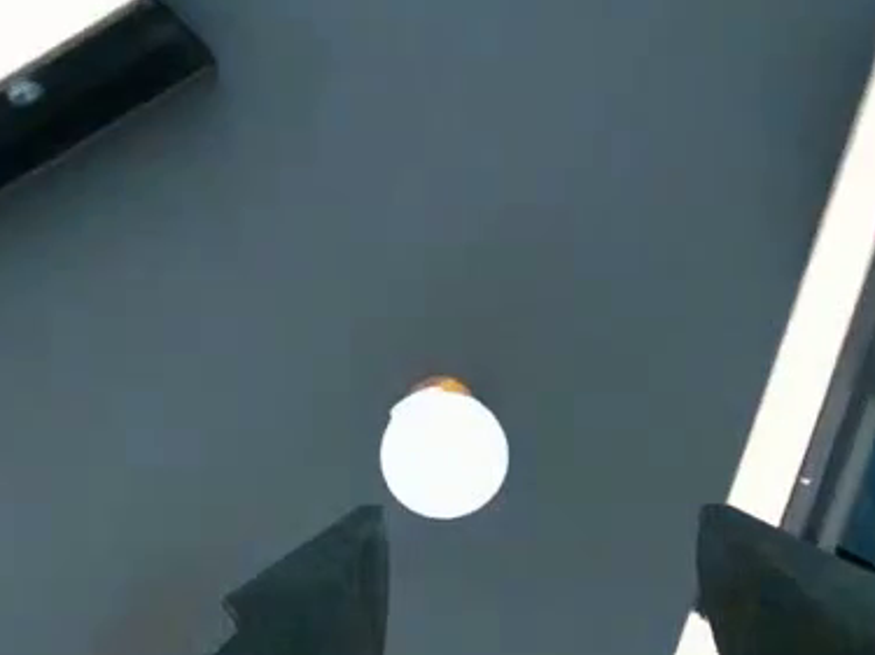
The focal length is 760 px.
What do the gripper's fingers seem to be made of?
Dark plastic or rubber
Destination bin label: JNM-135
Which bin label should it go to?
It should go to the bin labelled JNM-135.
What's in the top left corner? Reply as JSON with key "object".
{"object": "black bar-shaped object"}
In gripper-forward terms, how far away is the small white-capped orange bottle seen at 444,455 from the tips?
4.6 centimeters
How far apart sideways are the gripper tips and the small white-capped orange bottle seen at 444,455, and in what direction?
left 1.5 centimeters
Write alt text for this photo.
A gripper's view of a round white object with a bit of orange at its edge on a grey surface.
